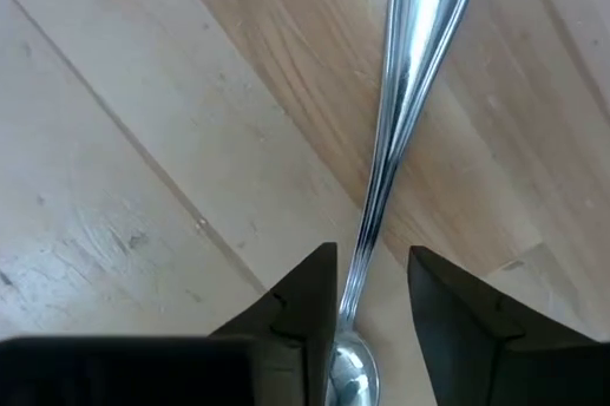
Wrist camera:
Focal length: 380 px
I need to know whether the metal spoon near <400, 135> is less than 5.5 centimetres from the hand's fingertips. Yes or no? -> Yes
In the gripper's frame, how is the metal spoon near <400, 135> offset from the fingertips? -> Right: 0.8 centimetres, up: 3.3 centimetres, forward: 1.9 centimetres
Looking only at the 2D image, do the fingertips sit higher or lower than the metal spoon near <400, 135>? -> Lower
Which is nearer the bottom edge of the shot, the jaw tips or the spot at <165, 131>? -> The jaw tips
